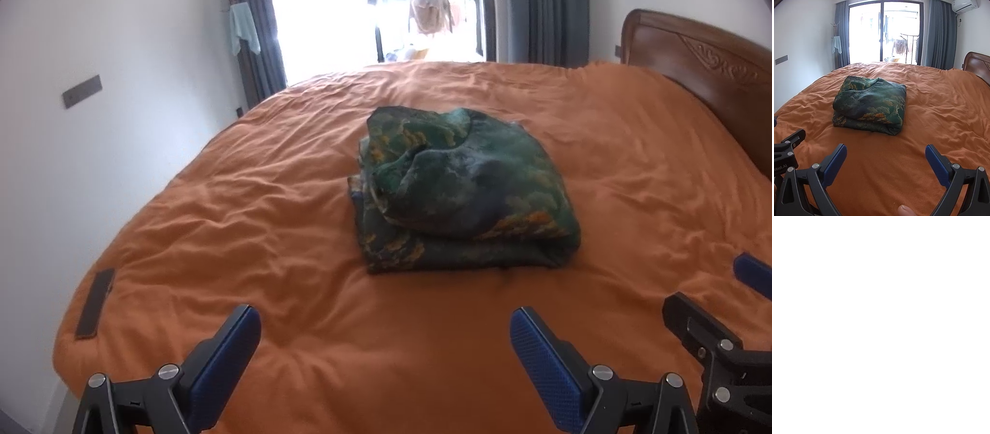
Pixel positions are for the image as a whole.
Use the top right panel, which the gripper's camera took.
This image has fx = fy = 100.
Input: Need depth of the pale blue cloth at 837,44 from the camera.
[A] 0.61 meters [B] 1.86 meters [C] 1.07 meters [D] 3.24 meters
Output: [B] 1.86 meters
Input: Need depth of the point at 870,34 from the camera.
[A] 2.24 meters [B] 1.35 meters
Output: [A] 2.24 meters
Input: Need depth of the point at 815,88 from the camera.
[A] 0.72 meters [B] 1.52 meters [C] 0.34 meters
Output: [A] 0.72 meters
Input: Need depth of the point at 826,69 from the camera.
[A] 0.99 meters [B] 2.06 meters
Output: [B] 2.06 meters
